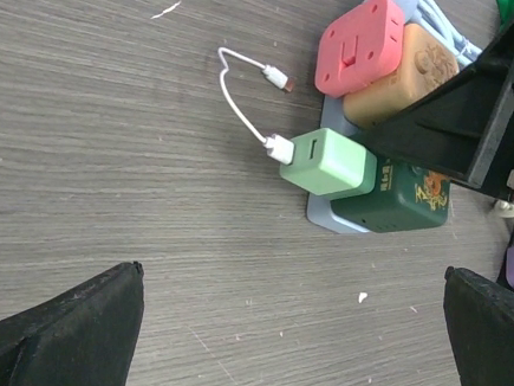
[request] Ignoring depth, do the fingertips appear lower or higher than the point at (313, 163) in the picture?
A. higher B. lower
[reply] B. lower
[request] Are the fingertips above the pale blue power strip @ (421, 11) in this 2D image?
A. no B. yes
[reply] A. no
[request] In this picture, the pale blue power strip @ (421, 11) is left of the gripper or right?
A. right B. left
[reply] A. right
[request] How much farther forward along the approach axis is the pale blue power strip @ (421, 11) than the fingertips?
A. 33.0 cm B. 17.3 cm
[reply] A. 33.0 cm
